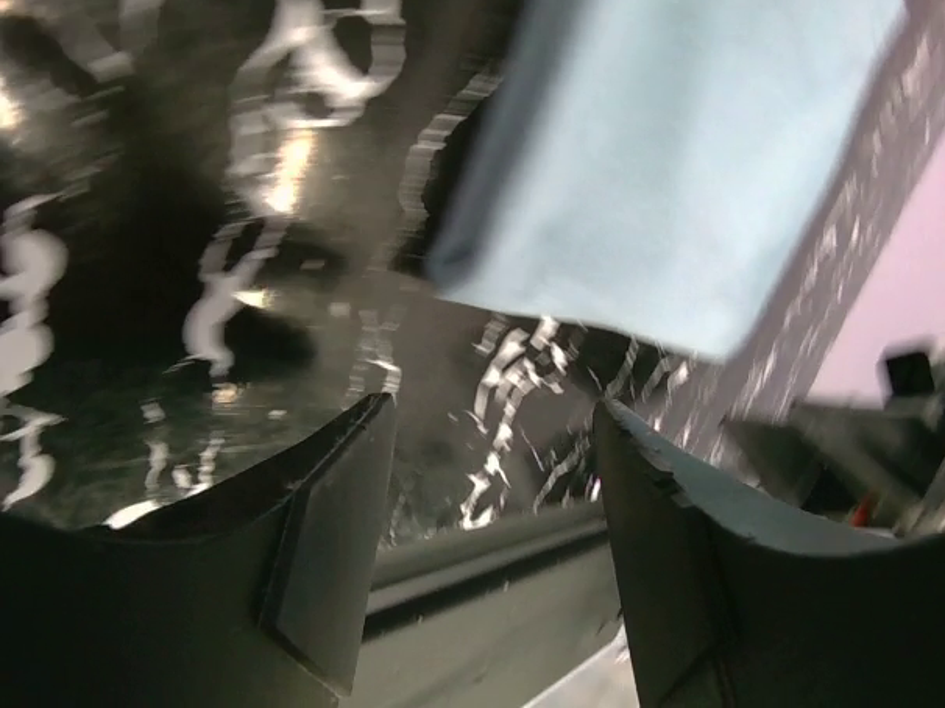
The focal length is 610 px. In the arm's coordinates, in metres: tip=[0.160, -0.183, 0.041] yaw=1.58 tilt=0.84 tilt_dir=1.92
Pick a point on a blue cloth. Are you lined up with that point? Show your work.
Blue cloth: pixel (657, 158)
Where the gripper would land if lowered vertically: (394, 351)
Offset right in the picture ~ 0.104 m
Offset up in the picture ~ 0.034 m
Picture right, in the arm's axes = (cos(yaw), sin(yaw)) = (cos(1.58), sin(1.58)) = (-0.009, 1.000)
Picture up, in the arm's axes = (-sin(yaw), cos(yaw)) = (-1.000, -0.009)
Move = offset right * picture right + offset up * picture up = 0.104 * (-0.009, 1.000) + 0.034 * (-1.000, -0.009) = (-0.035, 0.104) m
New position = tip + move = (0.160, -0.183) + (-0.035, 0.104) = (0.125, -0.079) m
Distance to move = sqrt((-0.035)**2 + 0.104**2) = 0.110 m
Lined up (within 0.02 m)? 0.110 >= 0.02, so no
